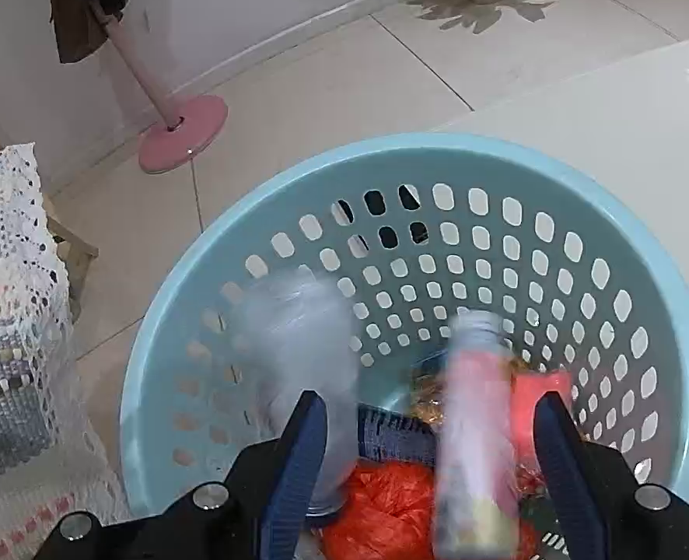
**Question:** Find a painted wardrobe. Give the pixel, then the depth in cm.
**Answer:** No painted wardrobe in view.

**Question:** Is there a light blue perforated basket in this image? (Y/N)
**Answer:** Y.

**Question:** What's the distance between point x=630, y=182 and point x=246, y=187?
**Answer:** 105.4 cm.

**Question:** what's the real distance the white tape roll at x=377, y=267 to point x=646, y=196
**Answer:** No white tape roll in view.

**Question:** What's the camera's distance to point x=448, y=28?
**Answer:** 147.2 cm.

